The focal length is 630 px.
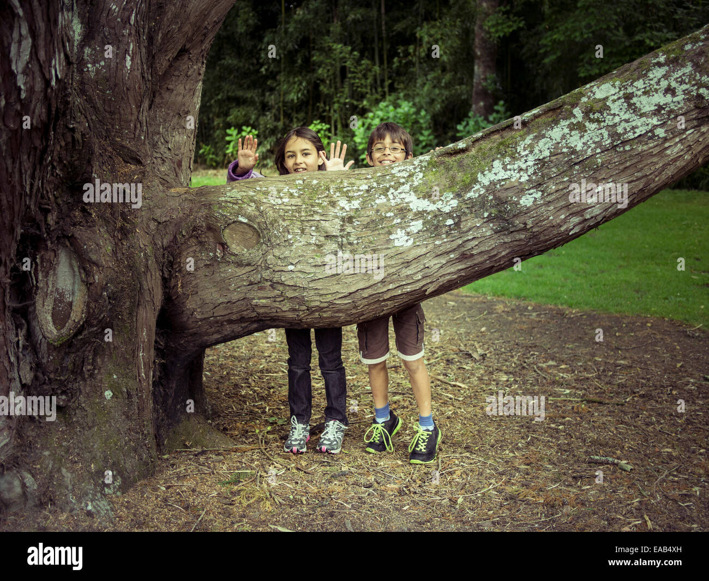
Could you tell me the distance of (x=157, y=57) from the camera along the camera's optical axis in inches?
132

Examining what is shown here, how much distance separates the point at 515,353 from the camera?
18.5ft

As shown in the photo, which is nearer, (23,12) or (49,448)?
(23,12)

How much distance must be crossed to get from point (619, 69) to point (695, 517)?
2.22m

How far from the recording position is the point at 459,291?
8.20 meters

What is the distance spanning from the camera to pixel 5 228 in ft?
8.18

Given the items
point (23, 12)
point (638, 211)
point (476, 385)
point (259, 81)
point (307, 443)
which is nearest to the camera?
point (23, 12)

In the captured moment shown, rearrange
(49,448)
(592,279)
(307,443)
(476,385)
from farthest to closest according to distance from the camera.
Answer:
1. (592,279)
2. (476,385)
3. (307,443)
4. (49,448)

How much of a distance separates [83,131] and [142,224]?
549mm

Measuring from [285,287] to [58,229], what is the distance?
1.07 m

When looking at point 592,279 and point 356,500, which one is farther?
point 592,279

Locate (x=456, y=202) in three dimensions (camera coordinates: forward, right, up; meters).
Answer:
(3.14, 0.50, 0.44)

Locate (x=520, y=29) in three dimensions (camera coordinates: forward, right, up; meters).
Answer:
(14.01, 3.66, 5.78)

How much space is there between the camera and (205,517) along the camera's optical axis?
2887mm

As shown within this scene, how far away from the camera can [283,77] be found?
16.1m

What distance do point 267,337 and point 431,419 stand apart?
3.04 m

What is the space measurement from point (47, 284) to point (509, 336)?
440 cm

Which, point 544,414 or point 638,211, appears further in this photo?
point 638,211

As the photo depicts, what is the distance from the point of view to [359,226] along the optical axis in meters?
3.18

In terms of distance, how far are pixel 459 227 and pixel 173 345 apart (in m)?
1.66

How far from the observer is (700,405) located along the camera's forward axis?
4406mm

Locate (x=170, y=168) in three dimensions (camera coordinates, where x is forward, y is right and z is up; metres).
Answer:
(3.54, -1.03, 0.68)

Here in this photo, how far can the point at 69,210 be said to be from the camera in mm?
2875
